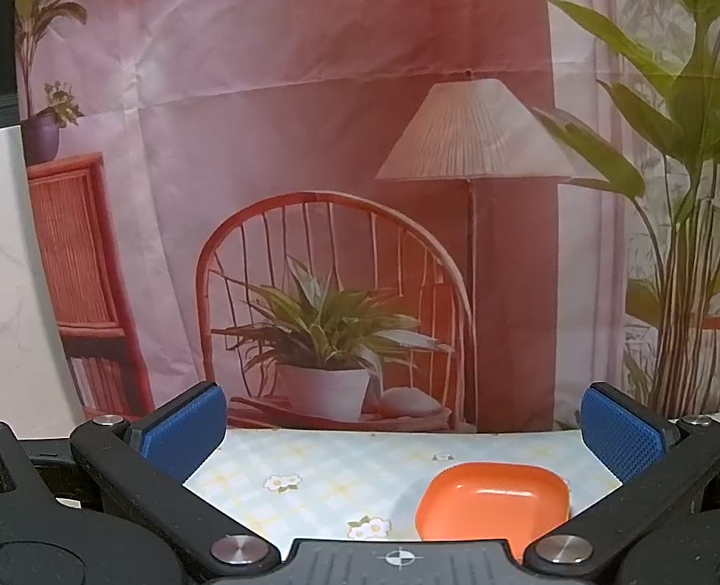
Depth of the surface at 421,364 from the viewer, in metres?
0.764 m
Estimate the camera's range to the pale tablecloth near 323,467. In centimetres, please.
66.5 cm
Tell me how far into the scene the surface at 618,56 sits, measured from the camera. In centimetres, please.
56.8 cm
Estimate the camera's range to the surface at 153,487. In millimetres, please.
79 mm
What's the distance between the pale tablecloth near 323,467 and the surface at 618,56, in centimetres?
62.4 cm
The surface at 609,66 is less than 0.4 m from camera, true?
no
